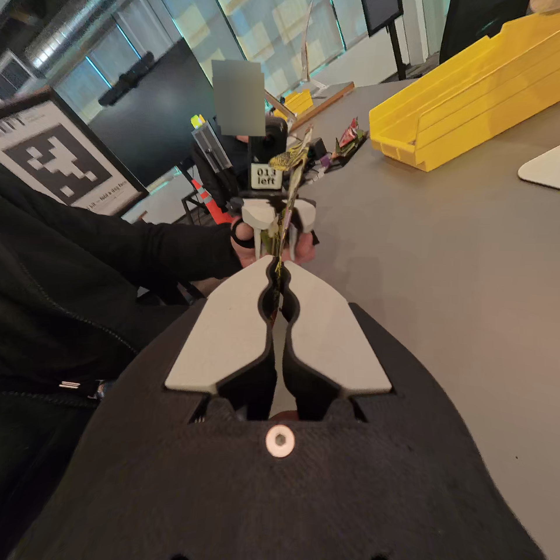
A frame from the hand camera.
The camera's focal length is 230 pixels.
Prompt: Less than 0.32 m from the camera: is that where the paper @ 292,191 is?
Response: Yes.

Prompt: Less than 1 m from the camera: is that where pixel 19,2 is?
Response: No.

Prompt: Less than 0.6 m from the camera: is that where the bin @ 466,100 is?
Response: Yes.

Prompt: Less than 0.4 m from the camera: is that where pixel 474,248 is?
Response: Yes.

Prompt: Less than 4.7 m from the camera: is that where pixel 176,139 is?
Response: Yes.

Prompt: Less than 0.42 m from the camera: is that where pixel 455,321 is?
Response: Yes.

